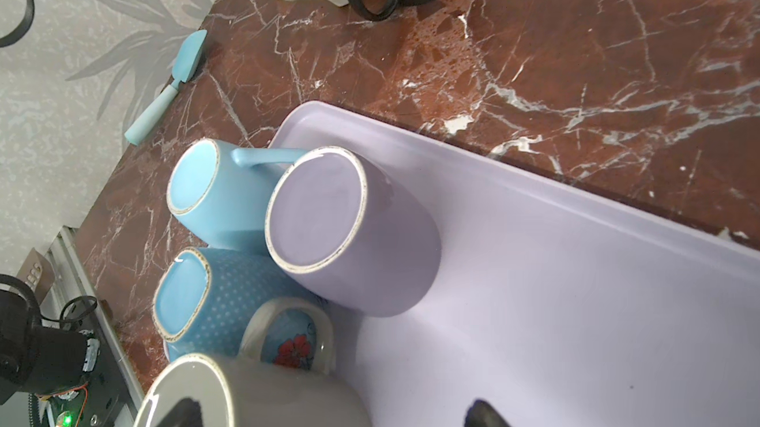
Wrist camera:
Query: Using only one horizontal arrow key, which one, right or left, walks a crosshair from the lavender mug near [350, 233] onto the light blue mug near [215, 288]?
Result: left
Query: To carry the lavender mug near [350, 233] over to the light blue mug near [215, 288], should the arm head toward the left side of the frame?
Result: yes
